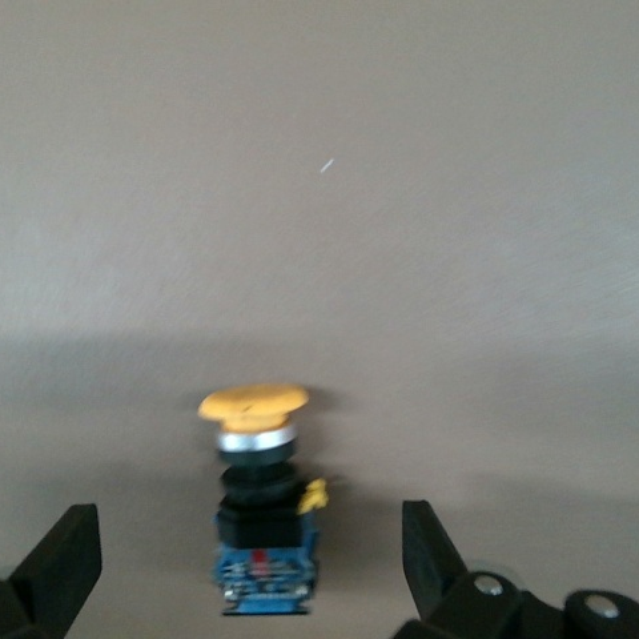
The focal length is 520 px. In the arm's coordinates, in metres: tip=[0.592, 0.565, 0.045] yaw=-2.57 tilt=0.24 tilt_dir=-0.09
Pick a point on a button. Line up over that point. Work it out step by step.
Button: at (256, 499)
Spot straight below the gripper: (266, 488)
Gap right in the image ≈ -0.004 m
Gap up in the image ≈ -0.005 m
Image right, in the arm's axes = (cos(yaw), sin(yaw)) = (cos(-2.57), sin(-2.57)) = (-0.841, -0.541)
Image up, in the arm's axes = (-sin(yaw), cos(yaw)) = (0.541, -0.841)
Move = gap right * image right + gap up * image up = -0.004 * (-0.841, -0.541) + (-0.005) * (0.541, -0.841) = (0.001, 0.006) m
Target = tip + move = (0.592, 0.565) + (0.001, 0.006) = (0.593, 0.571) m
Distance to move = sqrt(0.001^2 + 0.006^2) = 0.006 m
Lined up before moving (within 0.02 m)? 0.006 < 0.02, so yes
